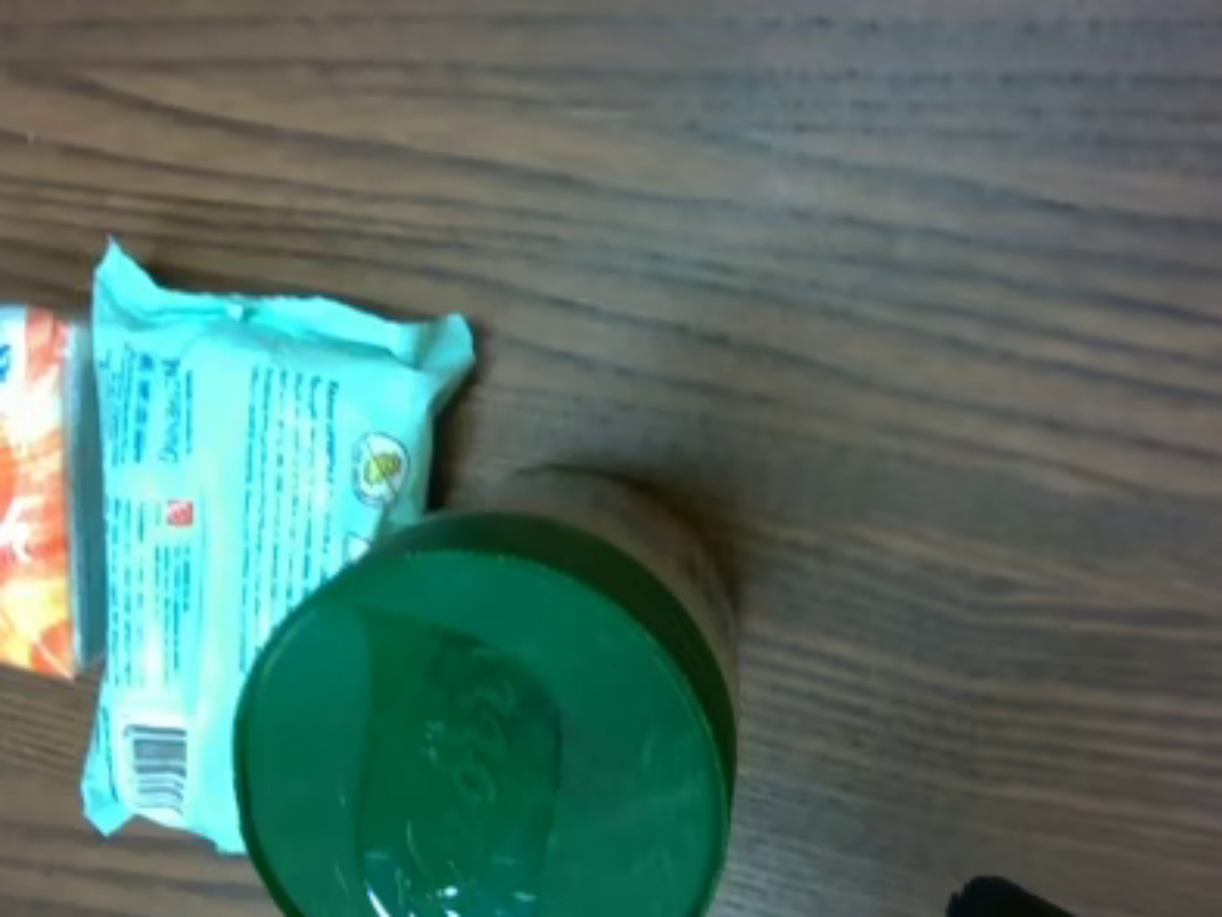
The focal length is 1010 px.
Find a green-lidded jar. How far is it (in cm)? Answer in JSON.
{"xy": [489, 697], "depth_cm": 12.5}
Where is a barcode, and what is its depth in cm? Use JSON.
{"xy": [150, 744], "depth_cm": 21.2}
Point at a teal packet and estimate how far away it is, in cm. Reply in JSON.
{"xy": [275, 393], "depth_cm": 18.2}
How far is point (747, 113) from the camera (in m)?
0.180
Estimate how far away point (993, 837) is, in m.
0.193
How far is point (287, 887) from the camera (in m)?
0.136
